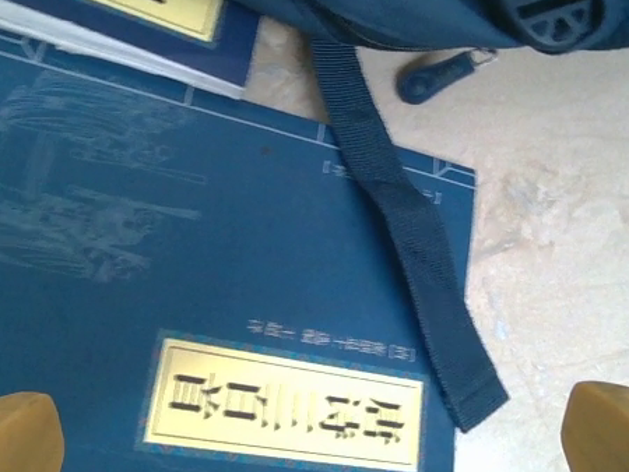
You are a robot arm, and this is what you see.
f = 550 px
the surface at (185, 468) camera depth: 16.5 centimeters
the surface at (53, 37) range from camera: 16.9 centimeters
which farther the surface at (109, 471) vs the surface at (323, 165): the surface at (323, 165)
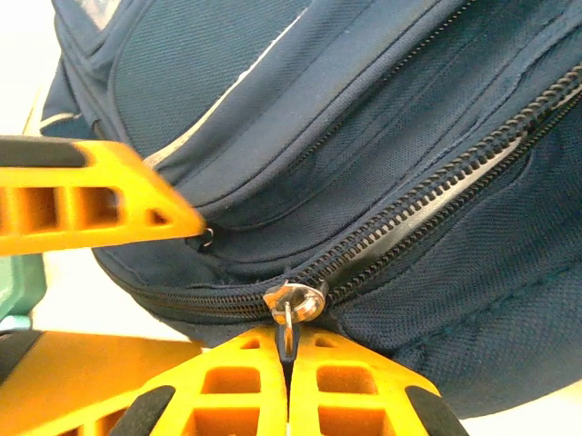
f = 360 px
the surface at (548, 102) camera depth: 8.8 centimeters
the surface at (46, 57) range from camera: 43.8 centimeters
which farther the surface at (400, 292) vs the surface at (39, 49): the surface at (39, 49)
